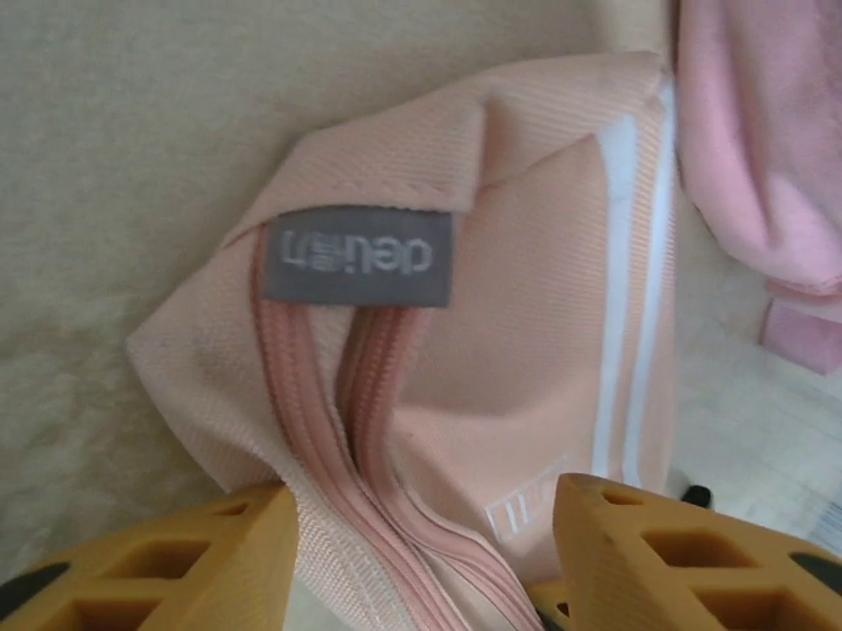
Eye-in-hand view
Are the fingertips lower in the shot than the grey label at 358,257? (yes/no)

Yes.

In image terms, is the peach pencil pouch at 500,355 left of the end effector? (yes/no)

No.

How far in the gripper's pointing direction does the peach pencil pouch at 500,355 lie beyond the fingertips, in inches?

Something like 1.0 inches.

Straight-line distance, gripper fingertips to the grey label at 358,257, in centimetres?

About 5.0 centimetres.

